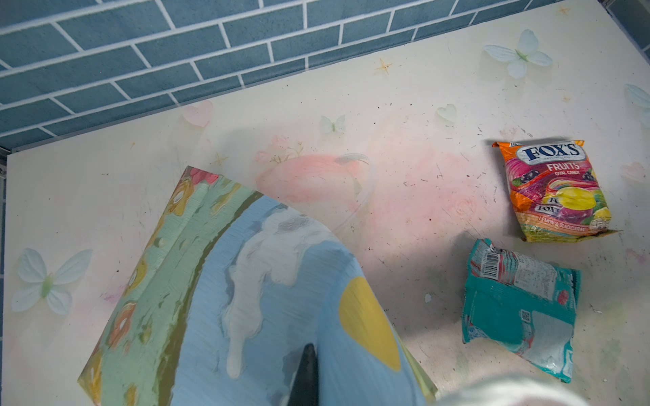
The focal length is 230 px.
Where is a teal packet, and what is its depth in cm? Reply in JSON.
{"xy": [520, 292], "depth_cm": 28.3}
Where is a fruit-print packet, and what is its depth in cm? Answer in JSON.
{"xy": [556, 193], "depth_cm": 31.3}
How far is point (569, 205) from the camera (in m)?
0.308
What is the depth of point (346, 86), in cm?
40.4
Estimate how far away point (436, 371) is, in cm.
29.6
